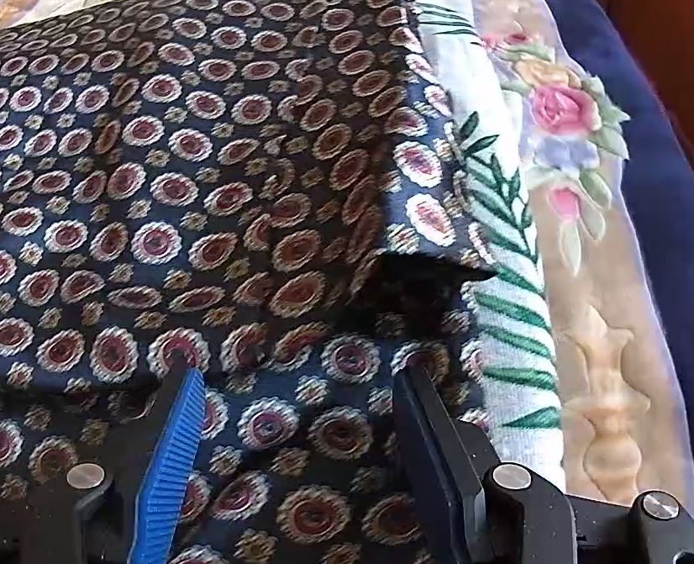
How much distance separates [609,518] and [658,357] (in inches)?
19.08

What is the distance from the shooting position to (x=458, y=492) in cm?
7.7

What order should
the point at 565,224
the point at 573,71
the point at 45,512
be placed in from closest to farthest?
the point at 45,512, the point at 565,224, the point at 573,71

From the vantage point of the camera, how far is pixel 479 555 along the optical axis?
0.068 metres

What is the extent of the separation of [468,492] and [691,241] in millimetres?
641

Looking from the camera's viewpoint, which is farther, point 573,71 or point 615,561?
point 573,71

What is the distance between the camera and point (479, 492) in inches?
3.03

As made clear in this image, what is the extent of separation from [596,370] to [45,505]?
1.660ft

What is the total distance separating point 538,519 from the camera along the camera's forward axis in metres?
0.068

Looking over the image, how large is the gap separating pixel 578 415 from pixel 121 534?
464mm

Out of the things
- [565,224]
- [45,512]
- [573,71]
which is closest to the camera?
[45,512]

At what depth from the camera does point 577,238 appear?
1.863 ft

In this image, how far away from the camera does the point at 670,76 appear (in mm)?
1218

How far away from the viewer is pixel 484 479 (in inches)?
3.13

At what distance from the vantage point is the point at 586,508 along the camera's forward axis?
76 millimetres

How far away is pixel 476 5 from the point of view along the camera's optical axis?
89.6 centimetres

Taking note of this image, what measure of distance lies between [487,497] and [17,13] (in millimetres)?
1332

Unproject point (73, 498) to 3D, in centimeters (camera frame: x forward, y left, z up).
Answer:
(6.7, 4.1, -3.4)

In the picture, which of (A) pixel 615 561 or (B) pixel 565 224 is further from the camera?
(B) pixel 565 224

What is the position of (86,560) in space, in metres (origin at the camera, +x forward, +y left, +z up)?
(0.057, 0.034, -0.039)

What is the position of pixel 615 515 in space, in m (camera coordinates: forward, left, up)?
(0.074, -0.046, -0.040)

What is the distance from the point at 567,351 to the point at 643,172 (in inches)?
12.56
